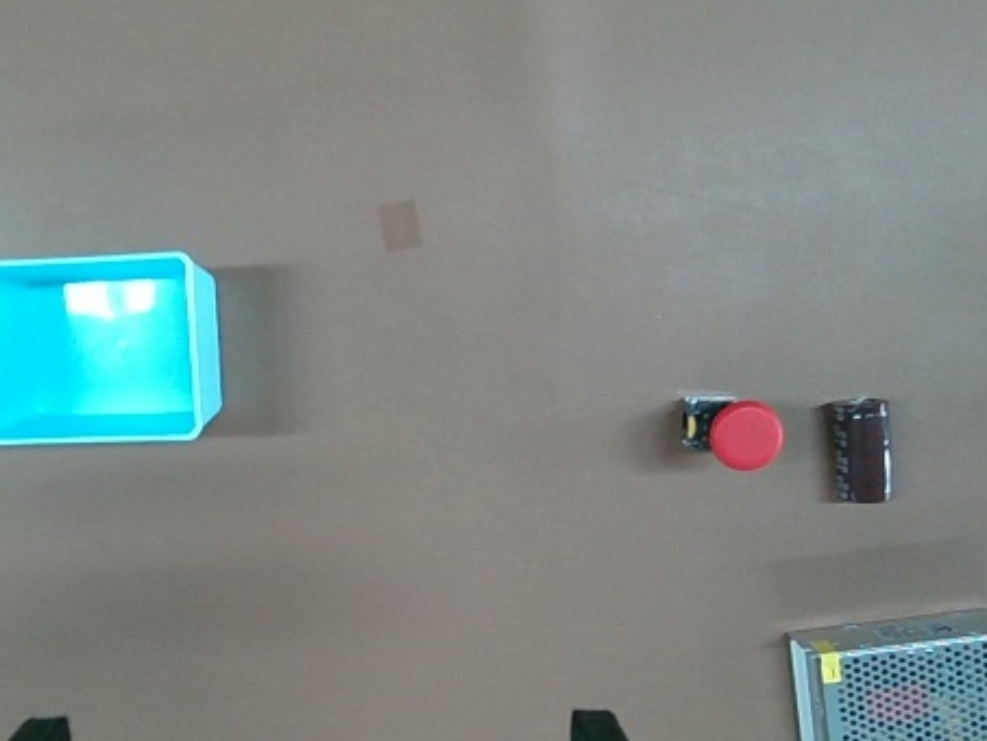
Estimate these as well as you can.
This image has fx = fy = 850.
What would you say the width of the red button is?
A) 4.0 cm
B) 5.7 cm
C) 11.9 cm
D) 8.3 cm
A)
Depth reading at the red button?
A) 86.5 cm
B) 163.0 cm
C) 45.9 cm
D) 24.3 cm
C)
